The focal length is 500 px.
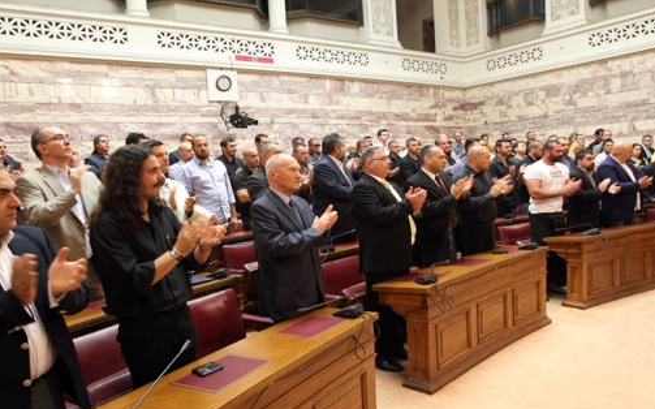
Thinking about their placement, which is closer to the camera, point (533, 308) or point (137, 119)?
point (533, 308)

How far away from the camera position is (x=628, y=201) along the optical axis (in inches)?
203

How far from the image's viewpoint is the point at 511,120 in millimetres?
10314

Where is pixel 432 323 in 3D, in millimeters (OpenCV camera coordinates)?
(623, 706, 2948)

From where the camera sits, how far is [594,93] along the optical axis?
9083 millimetres

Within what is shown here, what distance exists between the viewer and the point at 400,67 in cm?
996

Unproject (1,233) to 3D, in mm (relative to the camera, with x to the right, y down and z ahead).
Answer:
(-933, 84, 1390)

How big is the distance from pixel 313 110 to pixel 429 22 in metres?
6.70

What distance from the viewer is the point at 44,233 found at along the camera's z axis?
1577 millimetres

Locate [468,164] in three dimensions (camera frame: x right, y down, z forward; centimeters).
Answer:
(119, -34, 427)

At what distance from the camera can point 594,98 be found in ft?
29.8

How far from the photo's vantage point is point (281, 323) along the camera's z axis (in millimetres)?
2343

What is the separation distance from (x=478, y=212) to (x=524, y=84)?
280 inches

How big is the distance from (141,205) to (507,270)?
2743 mm

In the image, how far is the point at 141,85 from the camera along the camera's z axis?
22.4ft

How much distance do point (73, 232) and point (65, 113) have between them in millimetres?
4126

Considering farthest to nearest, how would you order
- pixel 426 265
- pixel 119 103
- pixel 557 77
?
pixel 557 77 → pixel 119 103 → pixel 426 265

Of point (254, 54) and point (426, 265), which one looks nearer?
point (426, 265)

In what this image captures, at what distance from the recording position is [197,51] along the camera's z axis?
7.38m

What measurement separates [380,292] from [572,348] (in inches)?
60.6

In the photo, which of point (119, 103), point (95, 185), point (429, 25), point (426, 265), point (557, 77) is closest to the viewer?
point (95, 185)

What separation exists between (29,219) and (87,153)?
13.9ft

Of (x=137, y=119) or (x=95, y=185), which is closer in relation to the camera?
(x=95, y=185)
